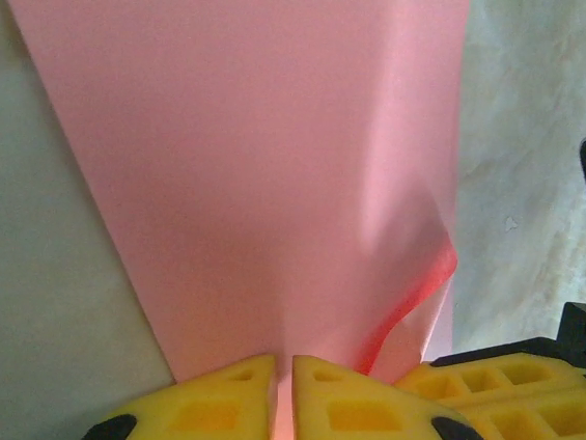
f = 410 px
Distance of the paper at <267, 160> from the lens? 3.0 inches
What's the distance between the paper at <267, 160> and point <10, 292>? 1.8 inches
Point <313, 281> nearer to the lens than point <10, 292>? no
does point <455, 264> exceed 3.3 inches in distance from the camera yes
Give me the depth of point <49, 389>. 2.3 inches
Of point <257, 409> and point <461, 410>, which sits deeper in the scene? point <461, 410>
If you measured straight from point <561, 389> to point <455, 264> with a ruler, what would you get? 2.0 inches
